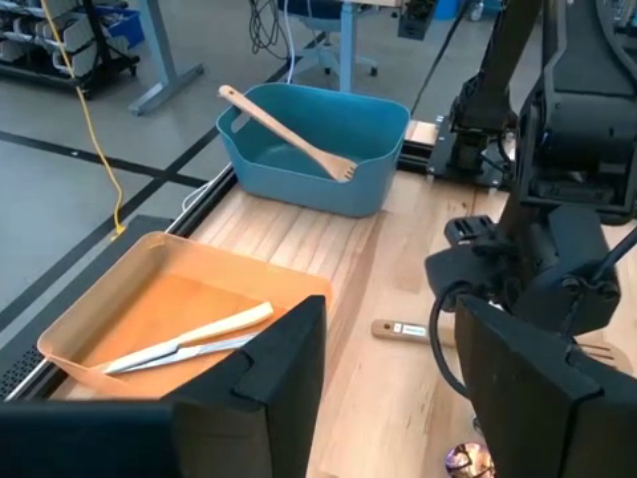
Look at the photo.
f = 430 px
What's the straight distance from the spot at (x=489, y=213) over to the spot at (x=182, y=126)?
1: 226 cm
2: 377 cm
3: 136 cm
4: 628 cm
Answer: 1
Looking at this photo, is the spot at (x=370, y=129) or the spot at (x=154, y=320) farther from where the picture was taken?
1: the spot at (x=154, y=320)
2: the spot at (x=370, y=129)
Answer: 2
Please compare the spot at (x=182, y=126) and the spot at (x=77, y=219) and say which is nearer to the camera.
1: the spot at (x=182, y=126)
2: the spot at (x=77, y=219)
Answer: 2
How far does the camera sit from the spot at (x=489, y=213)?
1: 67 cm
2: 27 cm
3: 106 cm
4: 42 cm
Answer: 1
